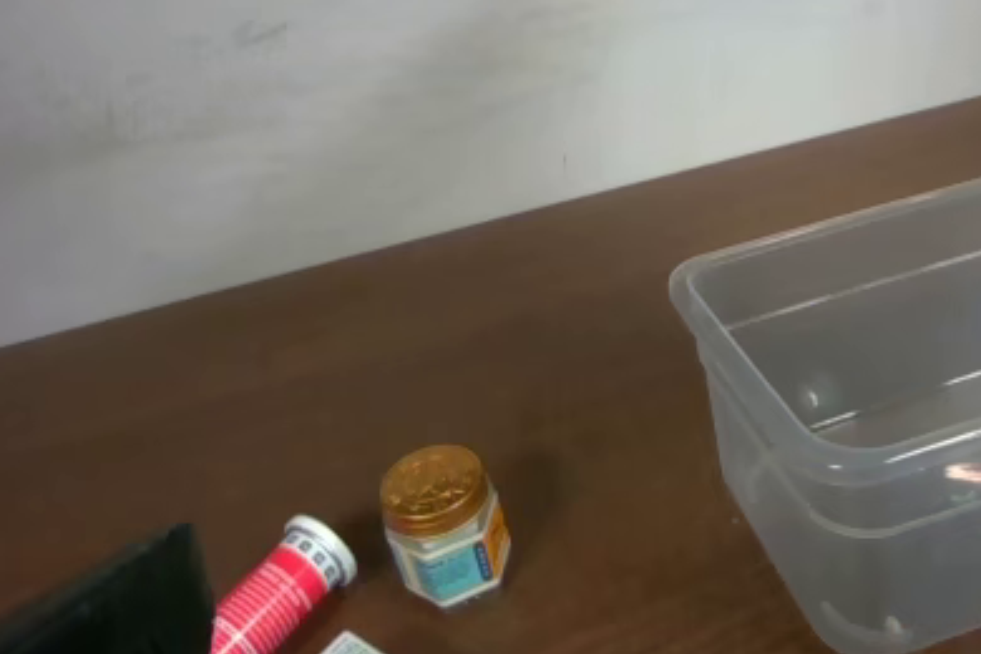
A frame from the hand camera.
How distant is the red tube at pixel (310,564) from the jar at pixel (438,496)?
1) 2.4 inches
2) 4.9 inches
Answer: 1) 2.4 inches
What does the jar measure lengthwise?
1) 0.7 inches
2) 2.3 inches
3) 1.3 inches
Answer: 2) 2.3 inches
the jar, width
1) 0.4 inches
2) 1.6 inches
3) 0.7 inches
4) 1.0 inches
Answer: 2) 1.6 inches
